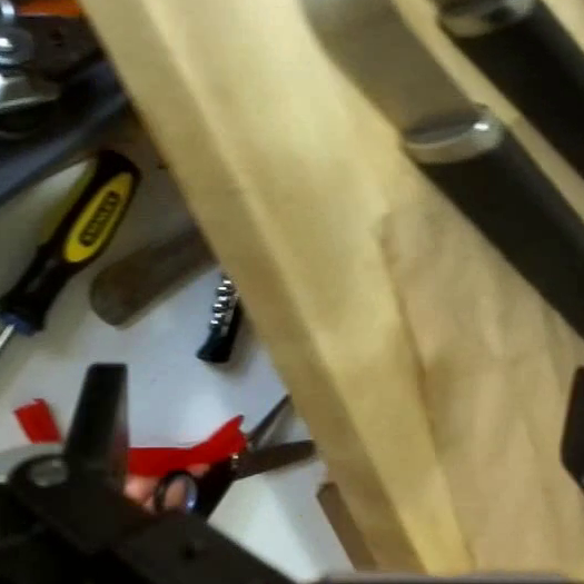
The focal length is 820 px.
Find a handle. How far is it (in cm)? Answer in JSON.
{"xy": [469, 158], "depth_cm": 23.4}
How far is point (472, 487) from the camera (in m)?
0.271
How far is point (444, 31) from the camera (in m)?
0.241
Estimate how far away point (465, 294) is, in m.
0.261
